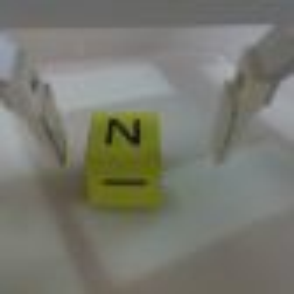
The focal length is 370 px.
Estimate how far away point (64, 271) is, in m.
0.143
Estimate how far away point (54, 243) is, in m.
0.153
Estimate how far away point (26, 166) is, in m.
0.189
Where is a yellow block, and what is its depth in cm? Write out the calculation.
Location: (127, 176)
Edge pixels: (85, 159), (159, 159)
Apparent size = 159 - 85 = 74 px
Real size ≈ 3.1 cm
Depth = focal length × real size / apparent size = 370 × 3.1 / 74 = 15.5 cm
